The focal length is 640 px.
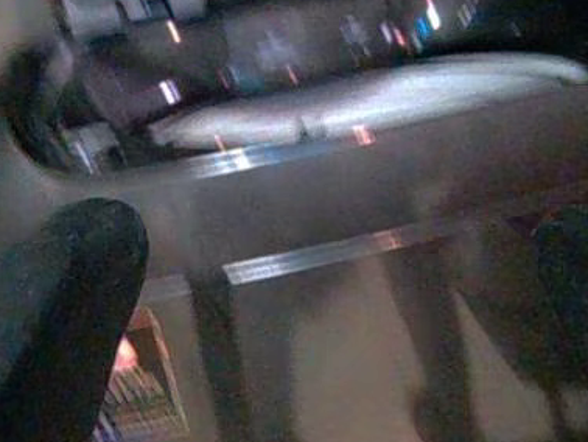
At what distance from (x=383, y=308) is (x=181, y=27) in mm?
406

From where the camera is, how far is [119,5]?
567 mm

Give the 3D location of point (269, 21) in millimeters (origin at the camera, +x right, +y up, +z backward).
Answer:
(-25, 203, -630)

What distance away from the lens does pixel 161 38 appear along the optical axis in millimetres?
594

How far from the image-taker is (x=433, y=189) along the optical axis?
0.945ft

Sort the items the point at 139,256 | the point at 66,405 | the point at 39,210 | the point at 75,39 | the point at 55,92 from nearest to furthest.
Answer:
the point at 66,405 < the point at 139,256 < the point at 39,210 < the point at 55,92 < the point at 75,39

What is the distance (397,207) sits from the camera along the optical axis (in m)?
0.287

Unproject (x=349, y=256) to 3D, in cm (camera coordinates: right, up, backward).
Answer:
(2.5, -1.6, -29.0)

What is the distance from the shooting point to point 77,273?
76 millimetres

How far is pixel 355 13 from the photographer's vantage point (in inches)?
25.78

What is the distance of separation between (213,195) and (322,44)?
429 mm

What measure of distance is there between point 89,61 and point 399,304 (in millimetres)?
353

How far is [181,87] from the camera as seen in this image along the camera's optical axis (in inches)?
24.19

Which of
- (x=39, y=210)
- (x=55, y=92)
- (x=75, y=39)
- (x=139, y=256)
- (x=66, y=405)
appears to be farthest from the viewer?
(x=75, y=39)

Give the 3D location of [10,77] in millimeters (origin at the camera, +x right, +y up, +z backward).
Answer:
(-148, 75, -323)

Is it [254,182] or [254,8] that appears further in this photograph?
[254,8]

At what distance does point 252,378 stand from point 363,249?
0.081 metres

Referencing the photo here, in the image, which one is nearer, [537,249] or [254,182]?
[537,249]

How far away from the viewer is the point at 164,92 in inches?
23.79

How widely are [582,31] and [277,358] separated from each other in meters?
0.466

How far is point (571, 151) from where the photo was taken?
0.973 ft

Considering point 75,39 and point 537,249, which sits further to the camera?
point 75,39
